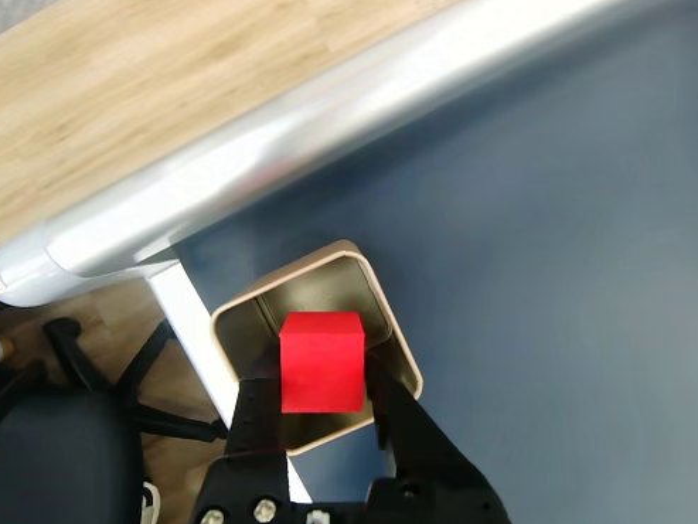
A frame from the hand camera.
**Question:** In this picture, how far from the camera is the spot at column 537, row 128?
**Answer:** Roughly 0.204 metres

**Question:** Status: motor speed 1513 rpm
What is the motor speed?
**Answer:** 1513 rpm

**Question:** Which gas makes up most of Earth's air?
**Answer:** nitrogen

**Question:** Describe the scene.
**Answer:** A black gripper holds a bright red block over an open, tan-rimmed container on a dark blue-grey surface. A shiny silver rail runs along the edge of the surface, with light wood-look flooring beyond it. Part of a black office chair is visible at the lower left.

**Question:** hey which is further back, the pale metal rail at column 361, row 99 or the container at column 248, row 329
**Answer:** The container

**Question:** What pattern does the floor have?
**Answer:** The floor has a wood-grain pattern.

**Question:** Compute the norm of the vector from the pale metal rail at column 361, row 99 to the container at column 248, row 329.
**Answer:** Roughly 0.119 metres

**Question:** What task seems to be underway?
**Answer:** moving a red block into or out of a container

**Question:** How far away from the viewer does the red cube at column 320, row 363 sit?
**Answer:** Roughly 0.136 metres

